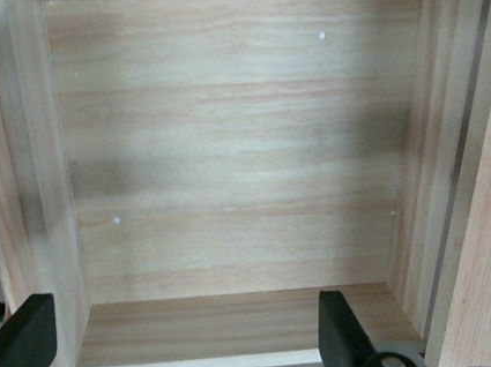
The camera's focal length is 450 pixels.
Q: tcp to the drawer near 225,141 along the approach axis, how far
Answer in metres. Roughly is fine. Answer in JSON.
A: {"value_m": 0.18}
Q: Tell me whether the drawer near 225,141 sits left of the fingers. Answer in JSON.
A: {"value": false}
